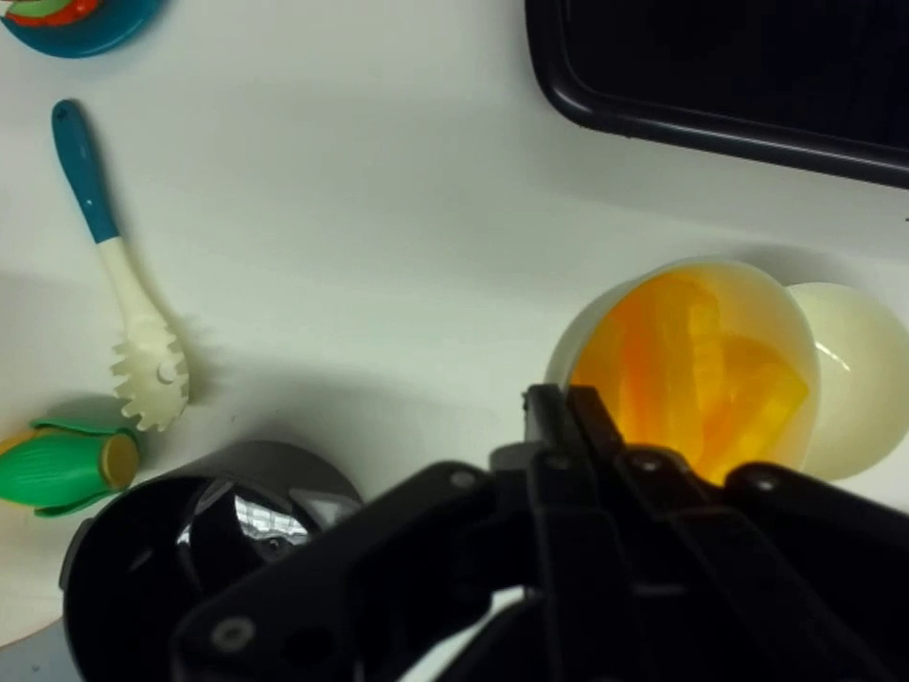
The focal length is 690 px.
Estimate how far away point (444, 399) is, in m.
0.332
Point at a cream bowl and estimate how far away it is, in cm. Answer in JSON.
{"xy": [868, 379], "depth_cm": 28.7}
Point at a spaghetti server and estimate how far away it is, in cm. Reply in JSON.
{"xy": [149, 366], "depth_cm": 33.4}
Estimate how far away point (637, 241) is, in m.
0.316
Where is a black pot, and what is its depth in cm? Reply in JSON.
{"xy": [144, 578], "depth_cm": 30.9}
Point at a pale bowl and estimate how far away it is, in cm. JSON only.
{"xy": [755, 294], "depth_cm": 19.8}
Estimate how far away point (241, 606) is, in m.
0.091
